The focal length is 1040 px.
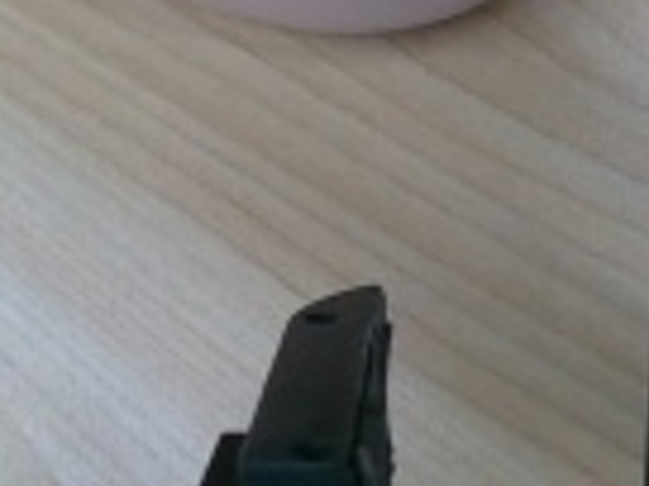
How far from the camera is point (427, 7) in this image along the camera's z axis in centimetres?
16.5

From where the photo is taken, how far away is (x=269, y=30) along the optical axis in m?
0.184

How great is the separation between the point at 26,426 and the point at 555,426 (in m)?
0.091

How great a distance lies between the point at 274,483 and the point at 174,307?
0.109 meters

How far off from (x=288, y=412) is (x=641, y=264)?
4.24 inches

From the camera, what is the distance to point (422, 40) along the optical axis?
0.181 metres

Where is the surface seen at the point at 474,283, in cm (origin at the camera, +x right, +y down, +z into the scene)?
(2.6, 0.7, 17.6)

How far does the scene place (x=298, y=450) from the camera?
77mm

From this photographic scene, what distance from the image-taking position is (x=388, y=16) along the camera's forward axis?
6.62 inches

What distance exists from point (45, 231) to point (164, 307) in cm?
2.5

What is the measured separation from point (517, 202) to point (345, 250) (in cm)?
3.1

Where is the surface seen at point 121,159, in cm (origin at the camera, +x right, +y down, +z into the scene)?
(-3.4, -1.4, 18.5)

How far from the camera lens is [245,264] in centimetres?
18.1

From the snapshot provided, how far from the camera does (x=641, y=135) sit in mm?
175

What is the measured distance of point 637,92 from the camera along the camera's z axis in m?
0.176

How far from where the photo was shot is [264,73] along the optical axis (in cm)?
18.4

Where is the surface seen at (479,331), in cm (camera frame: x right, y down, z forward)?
(2.7, 1.5, 17.5)

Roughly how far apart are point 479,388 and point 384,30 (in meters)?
0.062
